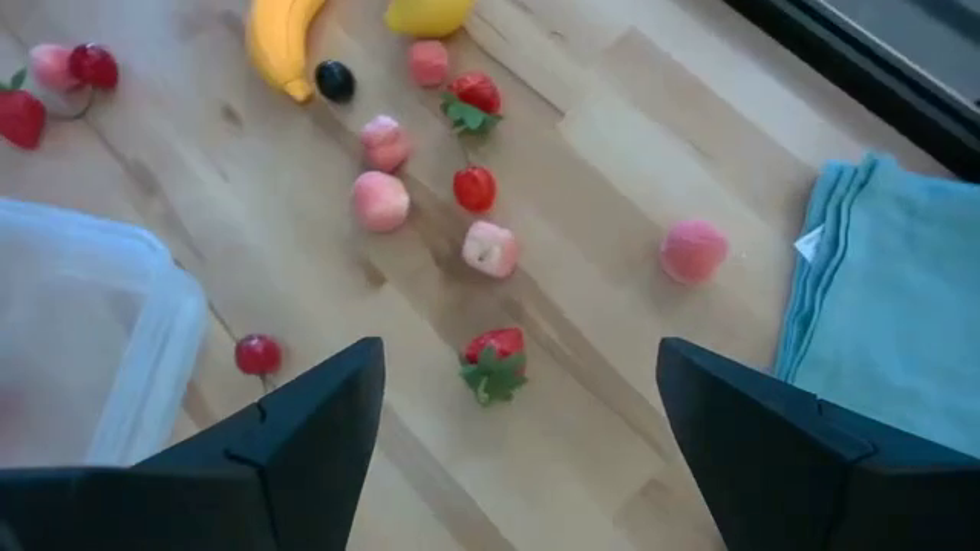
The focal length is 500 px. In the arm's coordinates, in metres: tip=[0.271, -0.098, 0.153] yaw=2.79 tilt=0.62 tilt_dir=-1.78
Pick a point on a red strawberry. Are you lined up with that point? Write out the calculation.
Red strawberry: pixel (493, 363)
Spot straight below the gripper: (539, 385)
Gap right in the image ≈ -0.021 m
Gap up in the image ≈ 0.009 m
Image right, in the arm's axes = (cos(yaw), sin(yaw)) = (cos(2.79), sin(2.79)) = (-0.939, 0.344)
Image up, in the arm's axes = (-sin(yaw), cos(yaw)) = (-0.344, -0.939)
Move = gap right × image right + gap up × image up = -0.021 × (-0.939, 0.344) + 0.009 × (-0.344, -0.939) = (0.017, -0.016) m
Target = tip + move = (0.271, -0.098) + (0.017, -0.016) = (0.288, -0.114) m
Length of the move = √(0.017² + (-0.016)²) = 0.023 m
Lined up (within 0.02 m)? 0.023 ≥ 0.02, so no
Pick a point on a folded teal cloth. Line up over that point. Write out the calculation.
Folded teal cloth: pixel (898, 291)
Spot straight below the gripper: (539, 385)
Gap right in the image ≈ 0.186 m
Gap up in the image ≈ 0.046 m
Image right, in the arm's axes = (cos(yaw), sin(yaw)) = (cos(2.79), sin(2.79)) = (-0.939, 0.344)
Image up, in the arm's axes = (-sin(yaw), cos(yaw)) = (-0.344, -0.939)
Move = gap right × image right + gap up × image up = 0.186 × (-0.939, 0.344) + 0.046 × (-0.344, -0.939) = (-0.190, 0.021) m
Target = tip + move = (0.271, -0.098) + (-0.190, 0.021) = (0.081, -0.077) m
Length of the move = √((-0.190)² + 0.021²) = 0.191 m
Lined up before the move (within 0.02 m)? 0.191 ≥ 0.02, so no
